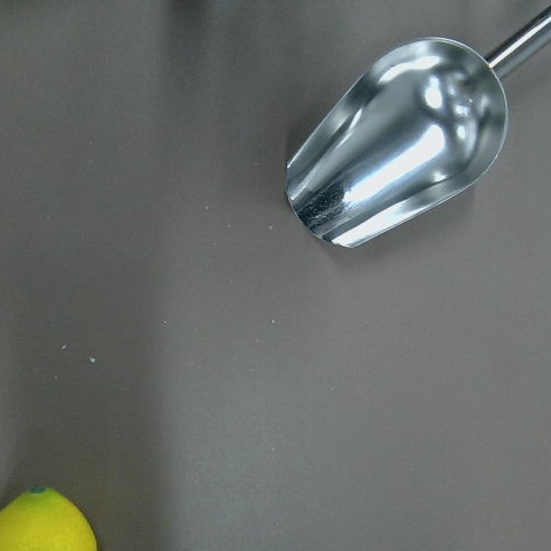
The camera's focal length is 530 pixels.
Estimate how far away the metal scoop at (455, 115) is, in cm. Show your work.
Actual size ≈ 9.2 cm
Edges: (391, 51), (496, 156)
Size in the image = √((496 - 391)² + (156 - 51)²) = 148 px
Distance from the camera = focal length · actual size / size in the image = 530 · 9.2 / 148 = 32.9 cm
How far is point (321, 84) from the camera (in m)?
0.358
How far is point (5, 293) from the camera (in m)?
0.333
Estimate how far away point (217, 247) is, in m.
0.350
